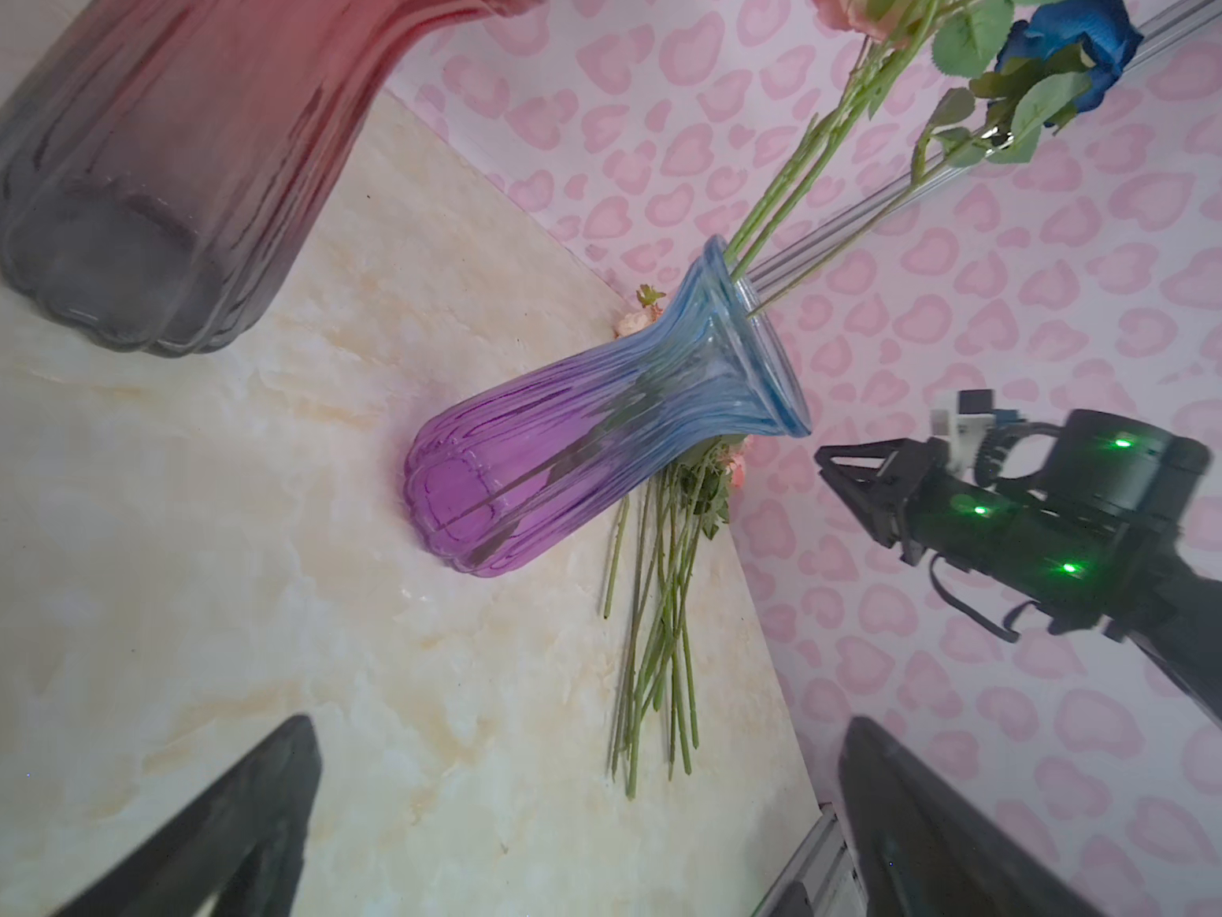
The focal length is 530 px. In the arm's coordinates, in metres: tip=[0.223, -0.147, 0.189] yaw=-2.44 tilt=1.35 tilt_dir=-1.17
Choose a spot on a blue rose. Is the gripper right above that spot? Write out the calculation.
Blue rose: at (1090, 19)
Where the gripper would land: (137, 853)
Gap right in the picture: about 0.150 m
Gap up in the picture: about 0.330 m
Picture right, in the arm's axes = (cos(yaw), sin(yaw)) = (cos(-2.44), sin(-2.44)) = (-0.764, -0.645)
Picture up, in the arm's axes = (-sin(yaw), cos(yaw)) = (0.645, -0.764)
Move = gap right * picture right + gap up * picture up = 0.150 * (-0.764, -0.645) + 0.330 * (0.645, -0.764) = (0.098, -0.349) m
Target = tip + move = (0.223, -0.147) + (0.098, -0.349) = (0.321, -0.496) m
Distance to move = sqrt(0.098^2 + (-0.349)^2) = 0.362 m
Lined up (within 0.02 m)? 0.362 >= 0.02, so no
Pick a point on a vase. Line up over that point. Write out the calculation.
Vase: at (161, 157)
Where the gripper would land: (137, 853)
Gap right in the picture: about -0.109 m, after correcting for the viewing angle (in raw pixels, the point is right of the landing spot)
Gap up in the picture: about 0.160 m
Picture right, in the arm's axes = (cos(yaw), sin(yaw)) = (cos(-2.44), sin(-2.44)) = (-0.764, -0.645)
Picture up, in the arm's axes = (-sin(yaw), cos(yaw)) = (0.645, -0.764)
Move = gap right * picture right + gap up * picture up = -0.109 * (-0.764, -0.645) + 0.160 * (0.645, -0.764) = (0.186, -0.052) m
Target = tip + move = (0.223, -0.147) + (0.186, -0.052) = (0.409, -0.199) m
Distance to move = sqrt(0.186^2 + (-0.052)^2) = 0.193 m
Lined up to begin with (within 0.02 m)? 0.193 >= 0.02, so no
